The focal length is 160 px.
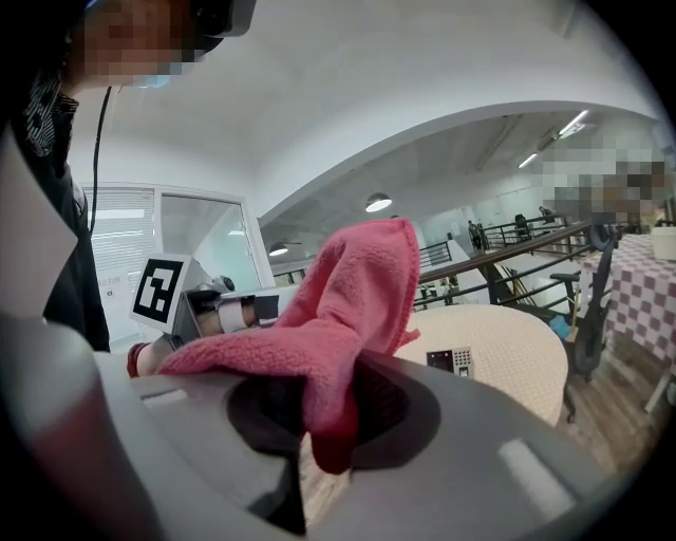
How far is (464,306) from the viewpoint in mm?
864

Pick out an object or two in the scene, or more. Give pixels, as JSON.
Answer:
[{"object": "pink cloth", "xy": [339, 316]}, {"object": "round table", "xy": [508, 359]}]

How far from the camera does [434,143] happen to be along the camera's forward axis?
3328 millimetres

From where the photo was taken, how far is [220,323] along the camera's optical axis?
0.400 feet

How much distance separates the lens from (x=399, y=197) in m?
6.24

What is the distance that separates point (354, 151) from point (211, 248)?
1791 millimetres

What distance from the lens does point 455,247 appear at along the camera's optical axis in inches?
219.33

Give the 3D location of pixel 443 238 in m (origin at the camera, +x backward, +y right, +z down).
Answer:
(-6.517, 4.782, -1.422)

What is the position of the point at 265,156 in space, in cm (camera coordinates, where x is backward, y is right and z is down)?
(-195.9, -108.4, -166.5)

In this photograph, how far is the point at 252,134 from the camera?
6.571 feet

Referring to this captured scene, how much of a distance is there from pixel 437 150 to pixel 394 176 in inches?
65.01

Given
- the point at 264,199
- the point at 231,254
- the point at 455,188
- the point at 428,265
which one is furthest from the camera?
the point at 428,265

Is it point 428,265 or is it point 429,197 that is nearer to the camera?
point 429,197

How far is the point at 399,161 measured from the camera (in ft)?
13.30

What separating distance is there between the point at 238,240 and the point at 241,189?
731 mm

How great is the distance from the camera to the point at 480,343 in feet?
1.66

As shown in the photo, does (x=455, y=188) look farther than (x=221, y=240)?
Yes

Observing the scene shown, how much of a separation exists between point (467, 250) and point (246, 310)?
8.46 m
